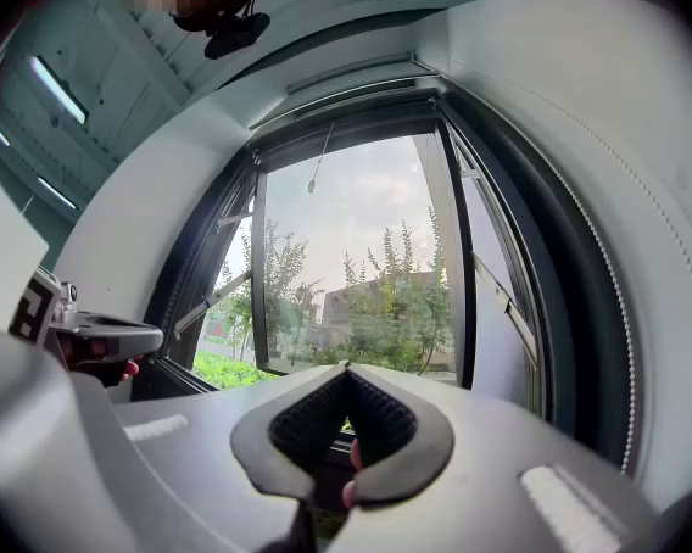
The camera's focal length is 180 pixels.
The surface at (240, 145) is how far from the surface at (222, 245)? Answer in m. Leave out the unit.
0.409
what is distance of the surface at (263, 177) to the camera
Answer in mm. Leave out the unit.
652
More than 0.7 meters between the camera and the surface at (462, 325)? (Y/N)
N.
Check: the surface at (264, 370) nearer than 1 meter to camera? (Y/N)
Y.
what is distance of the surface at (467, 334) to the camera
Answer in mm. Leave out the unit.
393
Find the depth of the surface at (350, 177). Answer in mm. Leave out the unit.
559
